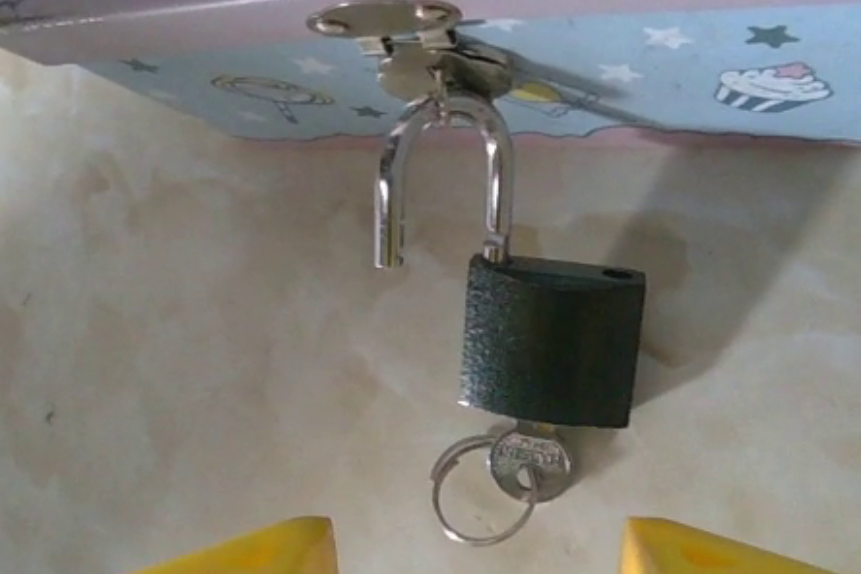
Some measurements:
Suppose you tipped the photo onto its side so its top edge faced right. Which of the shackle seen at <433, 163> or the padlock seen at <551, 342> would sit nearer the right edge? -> The shackle.
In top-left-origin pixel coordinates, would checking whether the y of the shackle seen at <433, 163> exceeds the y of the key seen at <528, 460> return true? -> No.
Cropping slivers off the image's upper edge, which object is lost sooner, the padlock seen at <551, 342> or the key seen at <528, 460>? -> The padlock.
